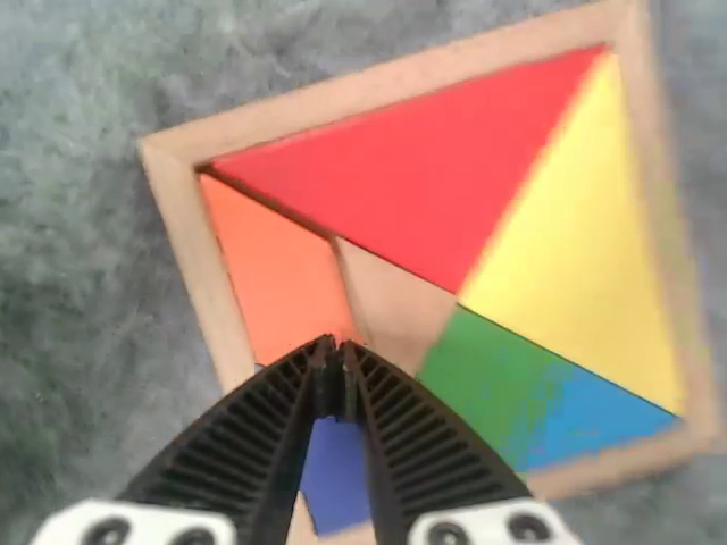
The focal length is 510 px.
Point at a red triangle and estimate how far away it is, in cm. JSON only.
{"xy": [415, 178], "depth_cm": 13.0}
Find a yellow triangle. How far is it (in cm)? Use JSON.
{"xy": [566, 277], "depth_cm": 13.3}
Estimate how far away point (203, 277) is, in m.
0.132
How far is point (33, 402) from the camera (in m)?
0.139
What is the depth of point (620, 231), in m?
0.132
